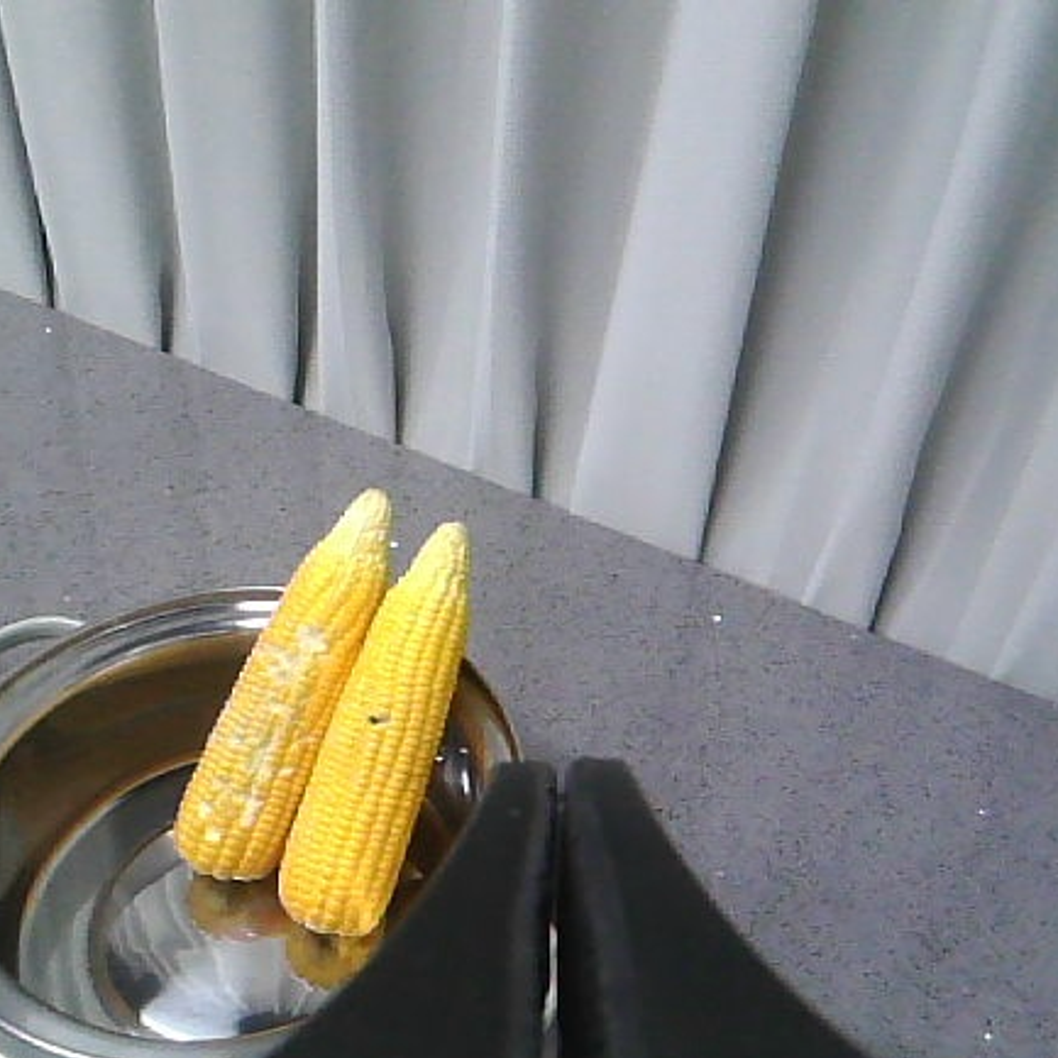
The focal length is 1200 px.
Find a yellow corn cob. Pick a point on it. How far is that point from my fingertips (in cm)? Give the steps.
Where the fingertips would meet: at (559, 844), depth ≈ 12.0 cm
Yellow corn cob: at (257, 758), depth ≈ 51.8 cm
Forward = object depth - fingertip depth = 51.8 - 12.0 = 39.8 cm
Right of the fingertips ≈ -13.0 cm
Down from the fingertips ≈ 6.2 cm
Straight-line distance = √(forward² + right² + down²) = √(39.8² + (-13.0)² + 6.2²) = 42.3 cm
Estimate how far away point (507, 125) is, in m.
0.700
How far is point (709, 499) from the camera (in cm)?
80.5
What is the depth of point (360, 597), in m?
0.527
